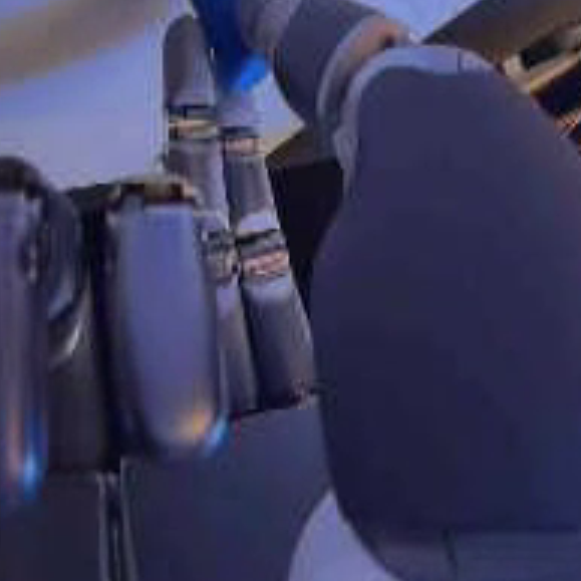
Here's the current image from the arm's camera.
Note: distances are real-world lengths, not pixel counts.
- the spot at (x=109, y=115) distance from the spot at (x=64, y=109): 3.1 centimetres
- the spot at (x=61, y=46) behind the spot at (x=16, y=28) (depth): 2.2 centimetres
- depth at the spot at (x=146, y=43): 16.0 centimetres
- more distant: the spot at (x=576, y=43) or the spot at (x=34, y=136): the spot at (x=576, y=43)
- farther object (the spot at (x=64, y=109) | the spot at (x=109, y=115)): the spot at (x=109, y=115)
- the spot at (x=16, y=28)–the spot at (x=146, y=43) distance: 6.1 centimetres
